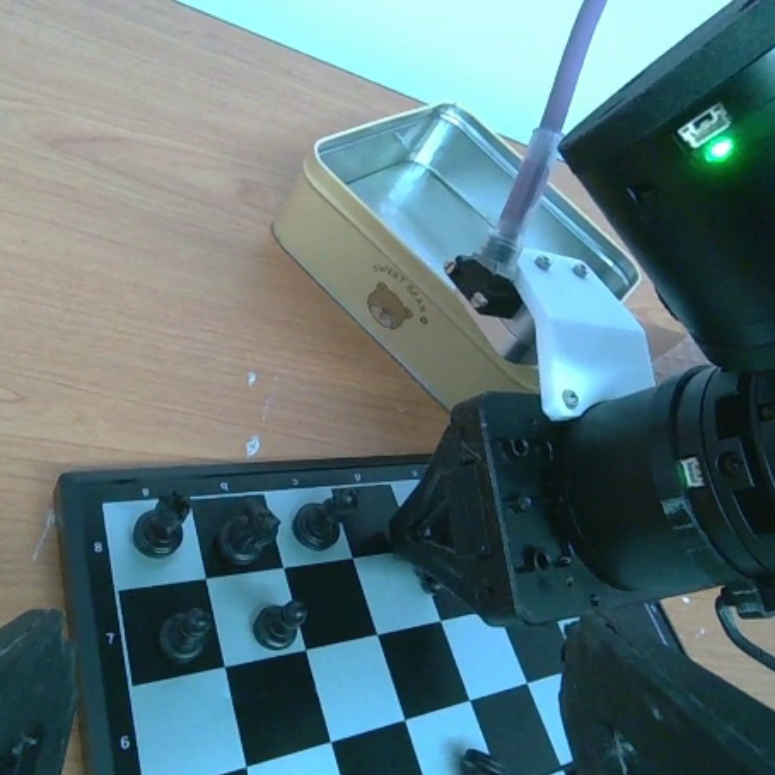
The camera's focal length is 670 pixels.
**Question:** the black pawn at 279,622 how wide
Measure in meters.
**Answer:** 0.015 m

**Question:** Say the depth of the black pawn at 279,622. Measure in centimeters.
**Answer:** 23.2 cm

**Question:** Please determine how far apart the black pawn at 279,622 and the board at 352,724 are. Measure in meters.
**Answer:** 0.045 m

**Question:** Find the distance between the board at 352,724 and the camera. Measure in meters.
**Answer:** 0.234 m

